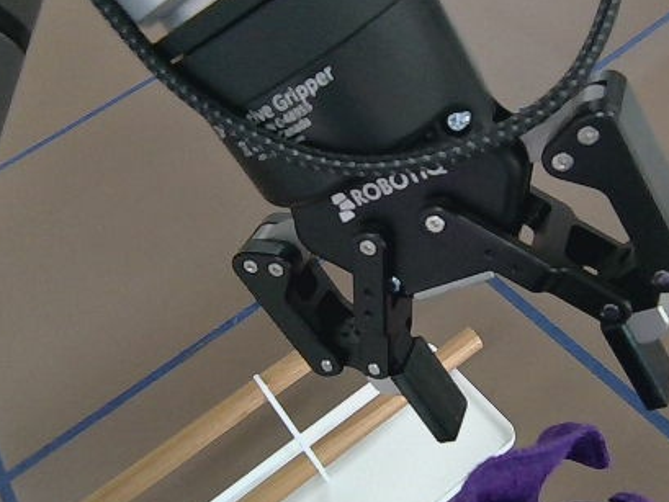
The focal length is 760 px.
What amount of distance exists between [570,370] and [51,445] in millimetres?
417

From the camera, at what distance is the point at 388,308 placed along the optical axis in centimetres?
25.3

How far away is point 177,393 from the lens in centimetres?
63.0

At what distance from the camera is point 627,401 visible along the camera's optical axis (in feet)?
1.681

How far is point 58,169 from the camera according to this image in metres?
0.882

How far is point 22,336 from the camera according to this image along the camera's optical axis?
72.4 cm

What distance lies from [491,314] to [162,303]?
0.299 meters

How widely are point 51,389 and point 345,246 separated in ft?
1.672

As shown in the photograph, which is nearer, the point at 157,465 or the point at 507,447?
the point at 157,465

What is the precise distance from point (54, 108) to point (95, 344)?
0.404 metres

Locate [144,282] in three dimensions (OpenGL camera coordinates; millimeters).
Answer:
(-176, -29, -724)

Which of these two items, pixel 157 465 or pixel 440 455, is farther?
pixel 440 455

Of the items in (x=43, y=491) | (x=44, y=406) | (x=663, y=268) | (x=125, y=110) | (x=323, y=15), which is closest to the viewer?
(x=323, y=15)

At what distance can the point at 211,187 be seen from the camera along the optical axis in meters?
0.787

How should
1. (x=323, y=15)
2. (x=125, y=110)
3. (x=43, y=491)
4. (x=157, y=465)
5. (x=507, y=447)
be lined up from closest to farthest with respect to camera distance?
1. (x=323, y=15)
2. (x=157, y=465)
3. (x=507, y=447)
4. (x=43, y=491)
5. (x=125, y=110)

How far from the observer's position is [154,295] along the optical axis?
70.9 centimetres

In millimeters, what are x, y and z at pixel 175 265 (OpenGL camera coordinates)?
(-149, -14, -727)

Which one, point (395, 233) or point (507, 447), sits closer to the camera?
point (395, 233)

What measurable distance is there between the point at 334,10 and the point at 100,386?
0.532 metres

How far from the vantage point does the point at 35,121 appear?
96.1cm

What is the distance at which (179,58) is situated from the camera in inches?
8.24

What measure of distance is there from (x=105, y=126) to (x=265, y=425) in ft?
1.585

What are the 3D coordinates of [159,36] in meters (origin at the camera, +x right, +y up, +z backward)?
(-0.047, 0.058, -0.209)
